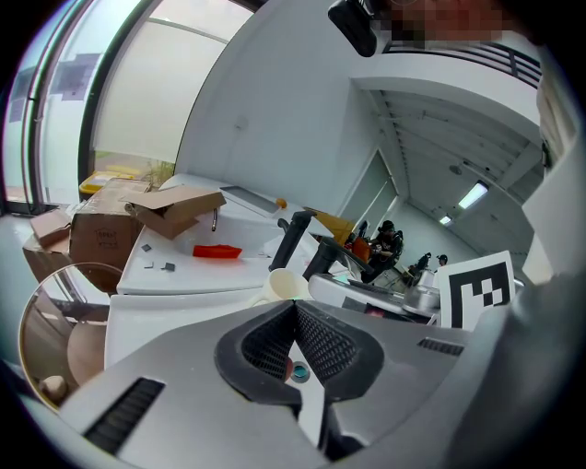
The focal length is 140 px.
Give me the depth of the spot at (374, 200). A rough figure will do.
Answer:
Looks like 325 centimeters.
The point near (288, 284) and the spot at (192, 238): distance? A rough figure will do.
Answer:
They're about 30 centimeters apart.
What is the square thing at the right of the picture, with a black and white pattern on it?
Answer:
A printed fiducial marker
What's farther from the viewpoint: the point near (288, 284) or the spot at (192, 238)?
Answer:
That's the spot at (192, 238).
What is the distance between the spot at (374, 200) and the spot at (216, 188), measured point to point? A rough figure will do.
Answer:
It comes to 360 centimeters.
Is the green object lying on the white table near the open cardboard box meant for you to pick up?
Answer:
The object lying on the white table near the open cardboard box is red-orange, not green, and the photo doesn't show whether it's meant for you to pick up.
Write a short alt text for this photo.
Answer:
A wide-angle view from above a gripper's dark jaws shows white tables with assorted items in a bright, white-walled room.
